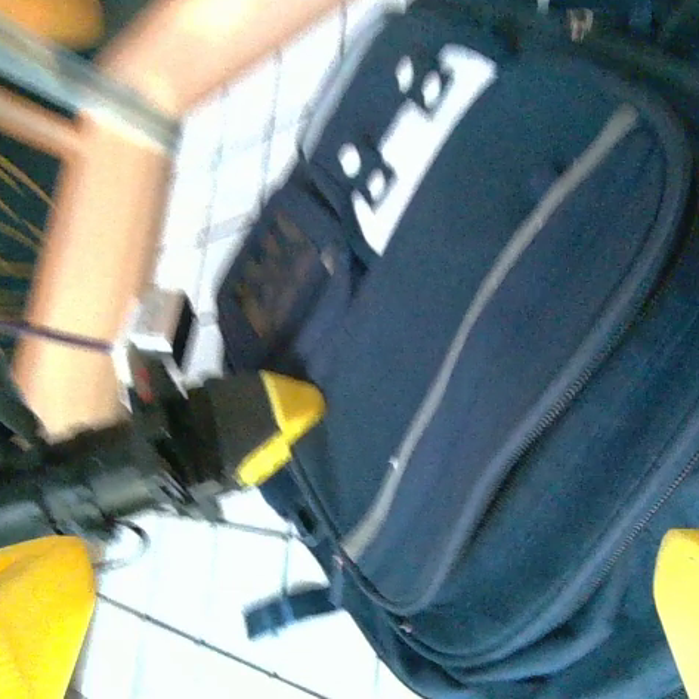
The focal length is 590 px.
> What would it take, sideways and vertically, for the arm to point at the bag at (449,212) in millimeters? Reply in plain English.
41 millimeters to the right and 7 millimeters up to line up with the bag at (449,212).
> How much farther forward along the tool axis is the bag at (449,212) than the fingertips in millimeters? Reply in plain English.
211 millimeters.
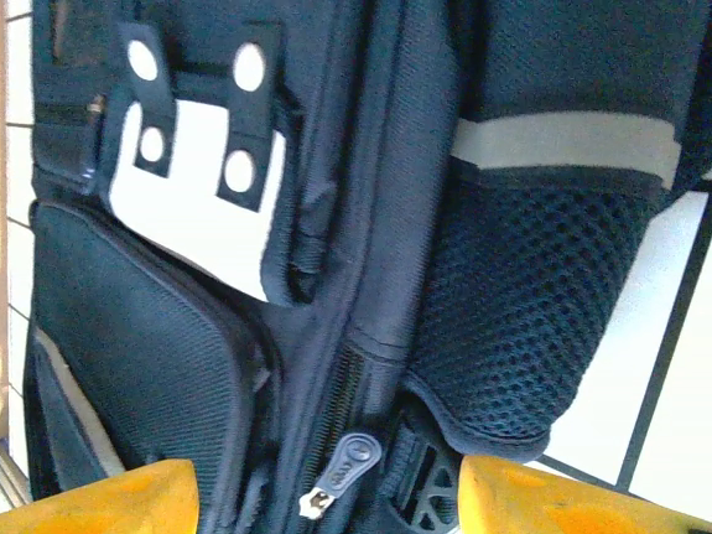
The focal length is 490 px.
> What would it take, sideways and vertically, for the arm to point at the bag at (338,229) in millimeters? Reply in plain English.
5 millimeters to the right and 24 millimeters up to line up with the bag.
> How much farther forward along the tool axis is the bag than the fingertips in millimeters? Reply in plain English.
79 millimeters.
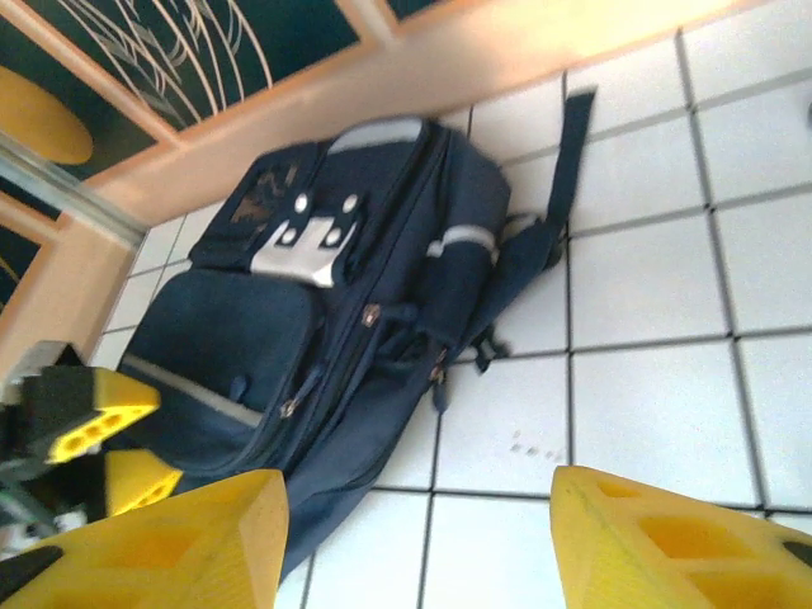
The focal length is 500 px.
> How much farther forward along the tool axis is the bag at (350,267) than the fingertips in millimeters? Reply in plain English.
291 millimeters.
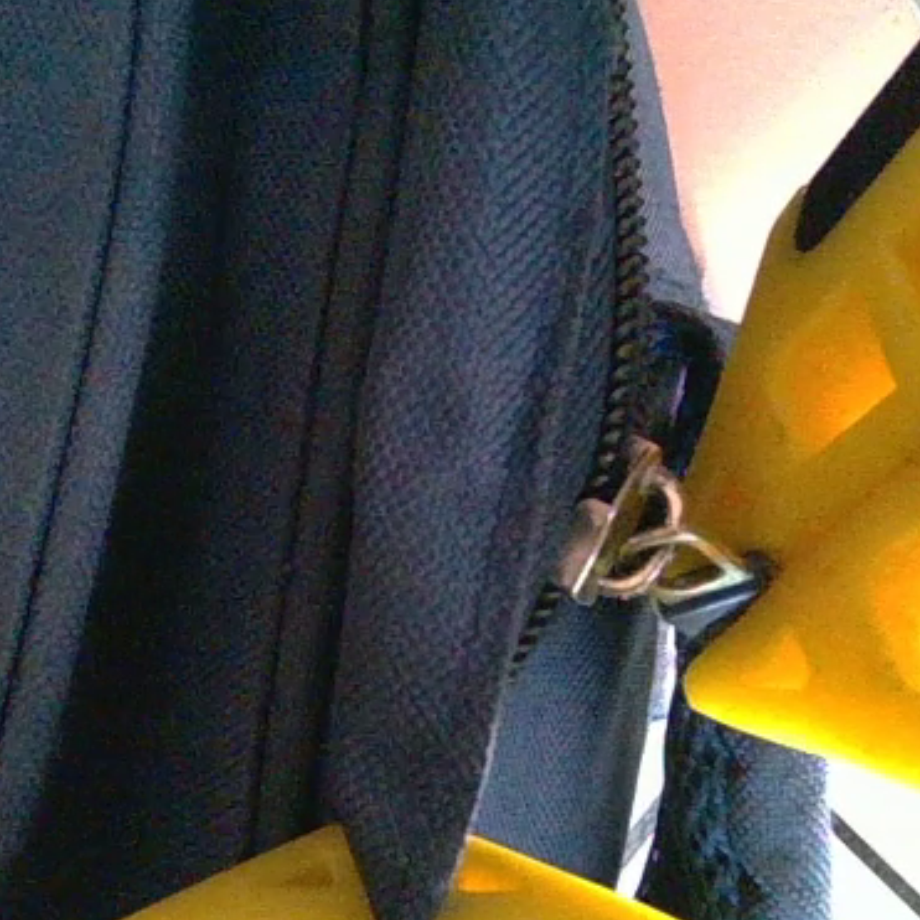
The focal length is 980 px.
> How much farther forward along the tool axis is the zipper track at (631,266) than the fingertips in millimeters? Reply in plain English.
7 millimeters.
